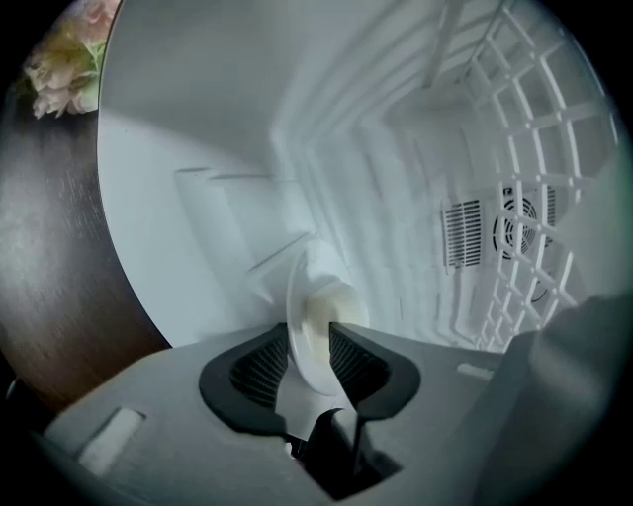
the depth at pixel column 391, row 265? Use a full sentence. In this image, the depth of pixel column 391, row 265 is roughly 7.9 inches.
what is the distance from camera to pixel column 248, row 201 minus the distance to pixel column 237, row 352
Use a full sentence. Relative to pixel column 237, row 352, pixel column 248, row 201 is further back by 1.6 inches.
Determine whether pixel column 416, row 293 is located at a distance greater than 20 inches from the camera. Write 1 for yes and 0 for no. 0
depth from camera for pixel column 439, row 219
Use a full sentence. The distance from the camera to pixel column 439, row 219 is 6.0 inches.
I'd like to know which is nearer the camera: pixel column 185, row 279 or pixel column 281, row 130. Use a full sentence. Of pixel column 185, row 279 and pixel column 281, row 130, the camera is closer to pixel column 185, row 279.
